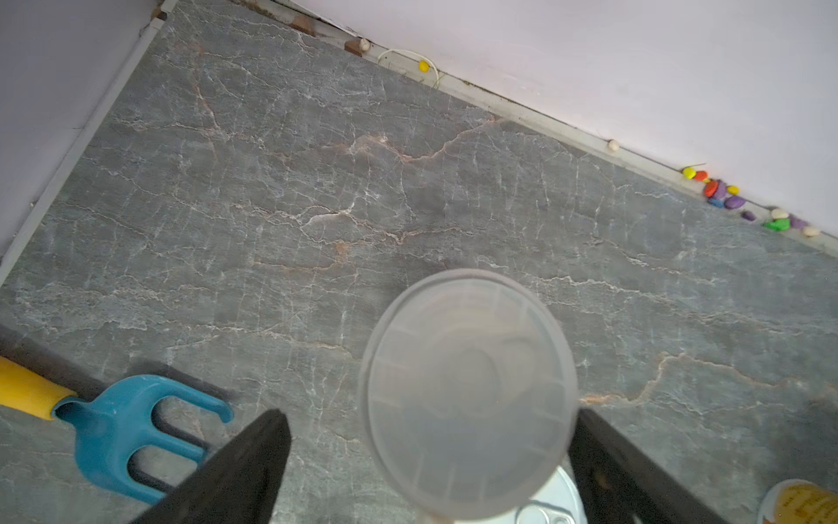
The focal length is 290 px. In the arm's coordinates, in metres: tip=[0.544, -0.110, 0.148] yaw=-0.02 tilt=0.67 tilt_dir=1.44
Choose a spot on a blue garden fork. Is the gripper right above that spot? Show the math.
Blue garden fork: pixel (111, 421)
Spot straight below the gripper: (423, 424)
Offset right in the picture ≈ -0.197 m
Offset up in the picture ≈ -0.029 m
Picture right, in the arm's axes = (cos(yaw), sin(yaw)) = (cos(-0.02), sin(-0.02)) = (1.000, -0.020)
Picture up, in the arm's axes = (-sin(yaw), cos(yaw)) = (0.020, 1.000)
Move = offset right × picture right + offset up × picture up = -0.197 × (1.000, -0.020) + (-0.029) × (0.020, 1.000) = (-0.198, -0.025) m
New position = tip + move = (0.544, -0.110) + (-0.198, -0.025) = (0.346, -0.135) m
Distance to move = √((-0.198)² + (-0.025)²) = 0.200 m
Lined up (within 0.02 m)? 0.200 ≥ 0.02, so no
